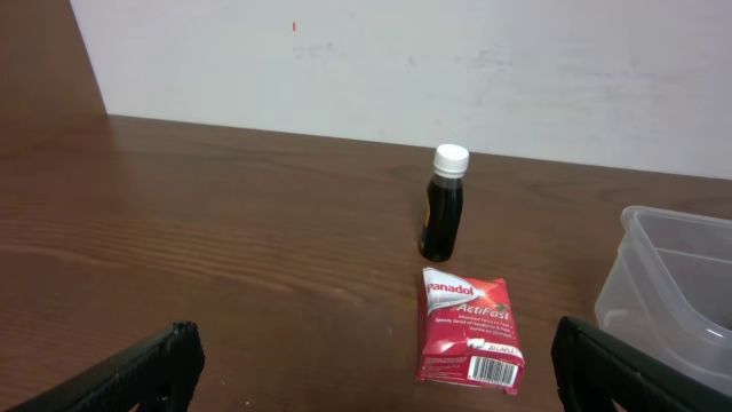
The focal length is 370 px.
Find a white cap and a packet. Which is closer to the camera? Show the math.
White cap: pixel (451, 155), depth ≈ 31.9 cm
Packet: pixel (471, 356), depth ≈ 24.9 cm
Comparison: 24.9 < 31.9
Closer to the camera: packet
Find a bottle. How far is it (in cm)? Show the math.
Position in the image: (443, 211)
Edge pixels: (427, 200), (461, 205)
Apparent size = sqrt((461 - 427)^2 + (205 - 200)^2) = 34 px
Physical size ≈ 3.1 cm
Depth = focal length * physical size / apparent size = 370 * 3.1 / 34 = 33.7 cm
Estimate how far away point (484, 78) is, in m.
0.523
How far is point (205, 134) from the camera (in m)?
0.610
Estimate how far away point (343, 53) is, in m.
0.536
